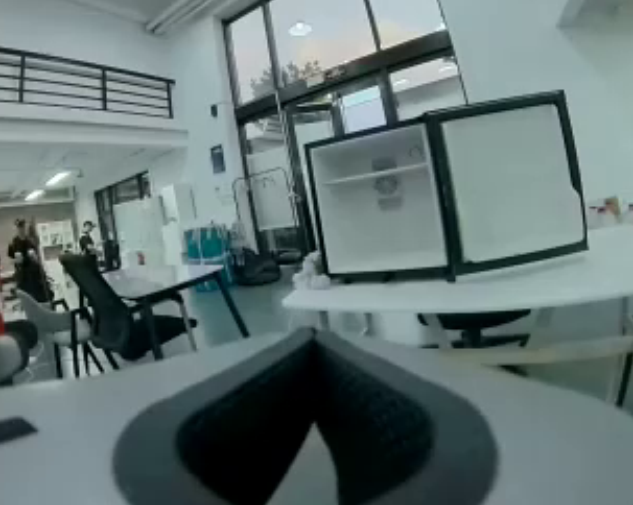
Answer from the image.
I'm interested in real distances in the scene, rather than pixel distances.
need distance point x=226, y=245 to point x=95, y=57 3.55 m
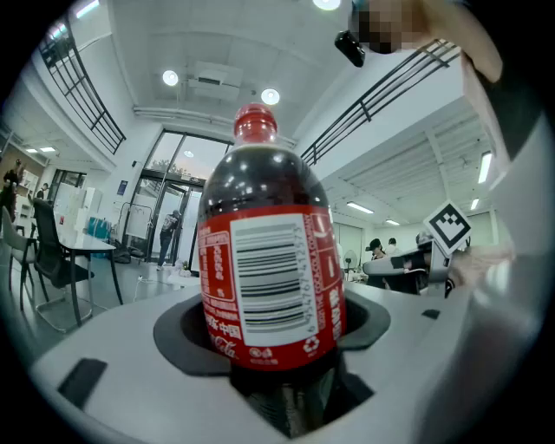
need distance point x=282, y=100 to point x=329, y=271 4.74 m
